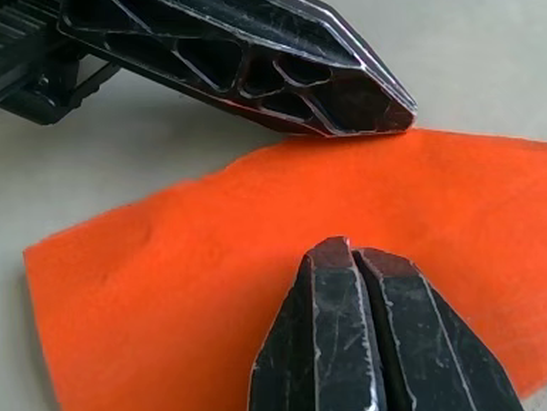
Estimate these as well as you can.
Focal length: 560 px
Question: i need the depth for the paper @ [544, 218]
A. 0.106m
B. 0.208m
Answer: A

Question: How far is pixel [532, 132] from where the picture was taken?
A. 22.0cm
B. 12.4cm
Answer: B

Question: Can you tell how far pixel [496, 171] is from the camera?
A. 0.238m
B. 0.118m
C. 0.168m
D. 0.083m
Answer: B

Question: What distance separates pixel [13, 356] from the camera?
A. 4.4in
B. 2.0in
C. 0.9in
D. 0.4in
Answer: A

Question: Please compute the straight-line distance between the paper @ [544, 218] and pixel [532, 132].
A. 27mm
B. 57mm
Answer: A

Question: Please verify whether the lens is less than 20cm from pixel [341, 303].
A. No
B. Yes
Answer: B

